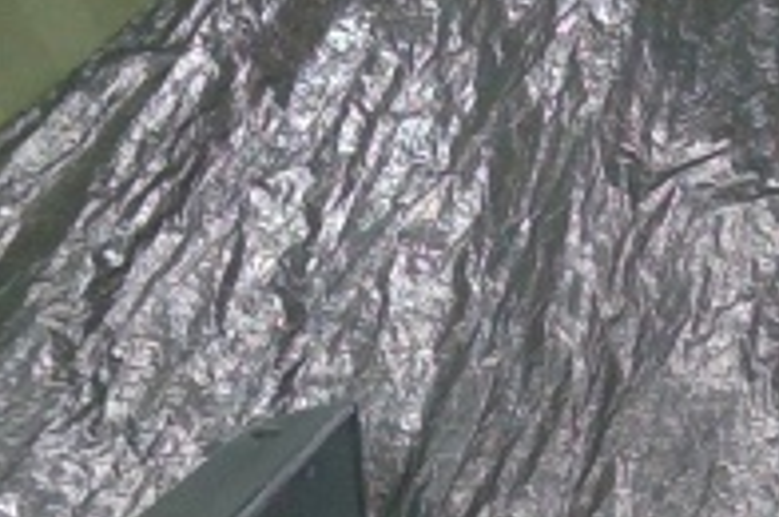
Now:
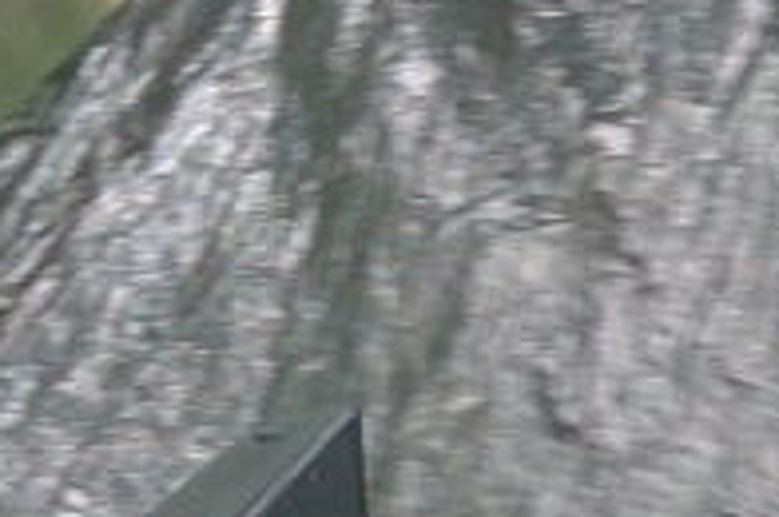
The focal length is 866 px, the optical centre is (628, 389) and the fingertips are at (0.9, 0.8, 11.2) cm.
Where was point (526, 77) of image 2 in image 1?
[739, 15]
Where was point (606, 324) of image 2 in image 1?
out of view
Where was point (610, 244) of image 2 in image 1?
out of view
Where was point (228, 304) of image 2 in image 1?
[385, 278]
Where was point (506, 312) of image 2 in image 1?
[731, 300]
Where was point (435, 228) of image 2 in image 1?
[637, 193]
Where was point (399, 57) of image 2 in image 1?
out of view
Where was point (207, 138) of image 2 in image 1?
[356, 72]
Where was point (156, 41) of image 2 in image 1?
out of view
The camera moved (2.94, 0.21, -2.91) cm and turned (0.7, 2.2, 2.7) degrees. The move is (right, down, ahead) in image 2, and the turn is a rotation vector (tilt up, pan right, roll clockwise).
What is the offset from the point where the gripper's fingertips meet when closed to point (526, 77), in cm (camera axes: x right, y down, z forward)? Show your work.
Same point in image 1: (739, 15)
Lens distortion: small
With the camera's turn undone = (739, 15) rotated by (-0.7, -2.2, -2.7) degrees = (688, 25)
Disparity in x = 688 - 526 = 162 px
Pixels from centre = 688 - 628 = 60 px
Depth = (focal length · move right - pixels from centre · move ahead) / disparity = (866 · 2.94 - 60 · (-2.91)) / 162 = (2546.04 - (-174.6)) / 162 = 2720.64 / 162 = 16.8 cm
Right of the camera = (x - centre x) · depth / focal length = (526 - 628) · 16.8 / 866 = -2.0 cm
Down from the camera = (y - centre y) · depth / focal length = (77 - 389) · 16.8 / 866 = -6.1 cm
From the fingertips = (right, down, depth) - fingertips = (-2.0, -6.1, 16.8) - (0.9, 0.8, 11.2) = (-2.9, -6.9, 5.6) cm
Between the fingers? no
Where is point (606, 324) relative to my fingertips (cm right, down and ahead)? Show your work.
Same point in image 1: out of view, so can't triangulate
Estimated depth ≈ 14.4 cm
Right of the camera = (x - centre x) · depth / focal length = (606 - 628) · 14.4 / 866 = -0.4 cm
Down from the camera = (y - centre y) · depth / focal length = (324 - 389) · 14.4 / 866 = -1.1 cm
From the fingertips = (right, down, depth) - fingertips = (-0.4, -1.1, 14.4) - (0.9, 0.8, 11.2) = (-1.3, -1.9, 3.2) cm
Between the fingers? no
